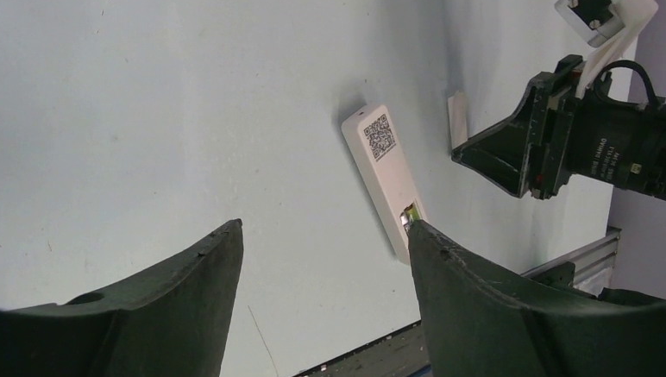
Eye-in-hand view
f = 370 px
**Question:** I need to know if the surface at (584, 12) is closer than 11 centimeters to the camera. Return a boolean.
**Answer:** false

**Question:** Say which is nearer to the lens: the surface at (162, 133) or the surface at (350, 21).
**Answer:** surface at (162, 133)

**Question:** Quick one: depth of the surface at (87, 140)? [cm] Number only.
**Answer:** 19.1

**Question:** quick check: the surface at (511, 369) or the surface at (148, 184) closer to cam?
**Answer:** surface at (511, 369)

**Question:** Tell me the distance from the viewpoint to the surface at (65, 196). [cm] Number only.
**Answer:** 18.9

